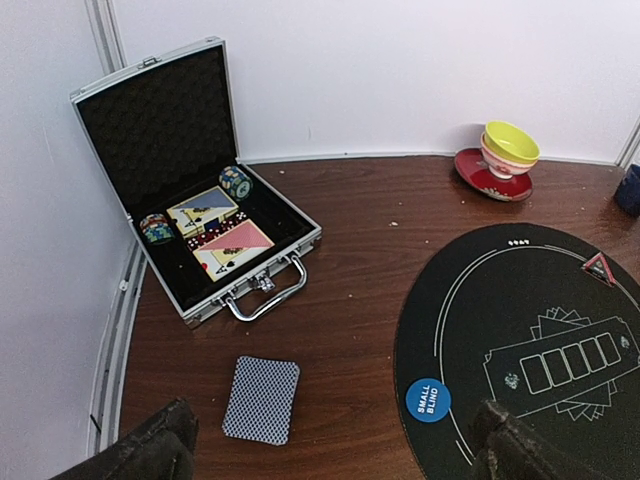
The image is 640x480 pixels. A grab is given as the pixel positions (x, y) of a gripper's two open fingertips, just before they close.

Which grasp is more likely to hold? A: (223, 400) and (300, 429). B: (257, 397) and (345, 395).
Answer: A

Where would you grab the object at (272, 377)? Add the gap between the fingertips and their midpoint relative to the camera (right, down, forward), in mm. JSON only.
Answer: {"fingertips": [[224, 394], [303, 408]], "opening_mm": 84, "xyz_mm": [-66, 154, 313]}

